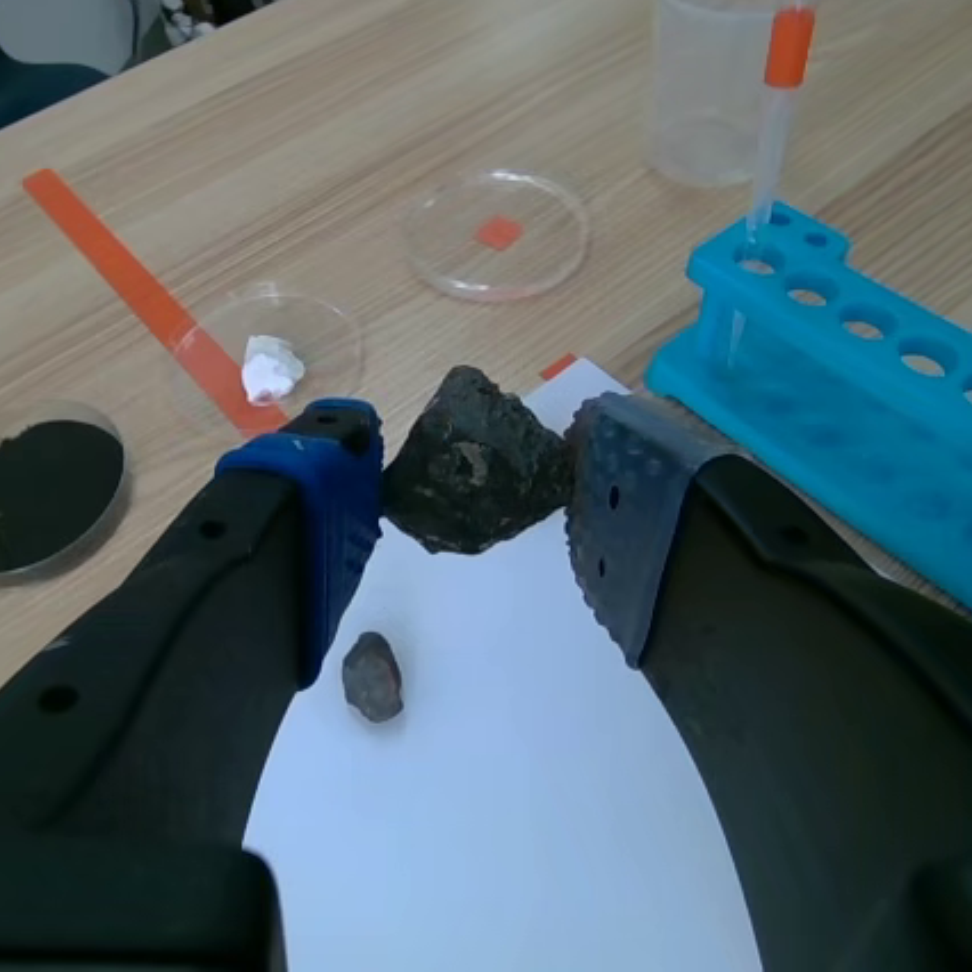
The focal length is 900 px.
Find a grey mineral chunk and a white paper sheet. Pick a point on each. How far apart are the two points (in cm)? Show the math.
Grey mineral chunk: at (482, 471), depth ≈ 12.8 cm
White paper sheet: at (516, 824), depth ≈ 27.4 cm
Difference across the image ≈ 11.6 cm
Depth difference = 27.4 - 12.8 = 14.6 cm
Total distance = √(difference across the image² + depth difference²) = √(11.6² + 14.6²) = 18.6 cm
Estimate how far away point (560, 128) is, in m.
0.497
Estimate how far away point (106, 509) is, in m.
0.360
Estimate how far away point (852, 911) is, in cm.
8.2
